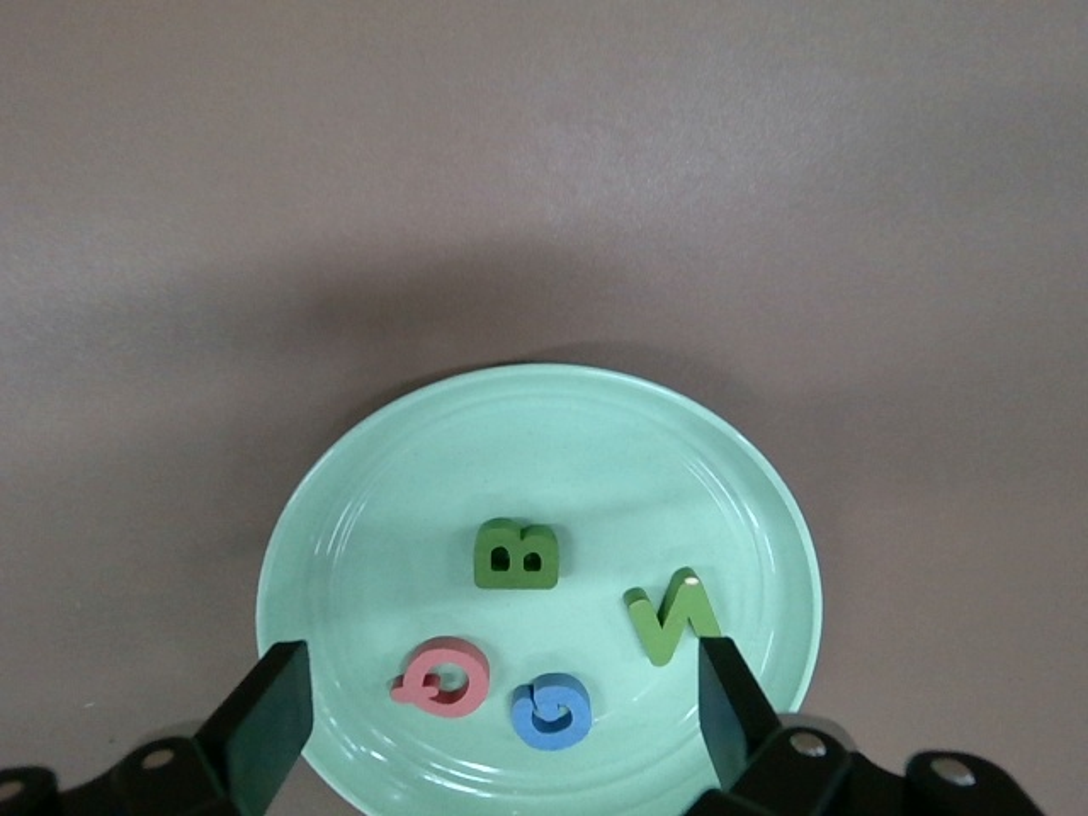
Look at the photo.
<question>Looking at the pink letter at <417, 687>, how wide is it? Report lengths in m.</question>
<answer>Around 0.031 metres across.</answer>
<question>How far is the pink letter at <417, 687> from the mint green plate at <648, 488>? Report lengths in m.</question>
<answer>~0.117 metres</answer>
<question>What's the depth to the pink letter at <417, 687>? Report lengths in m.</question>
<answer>I'd say 0.251 metres.</answer>
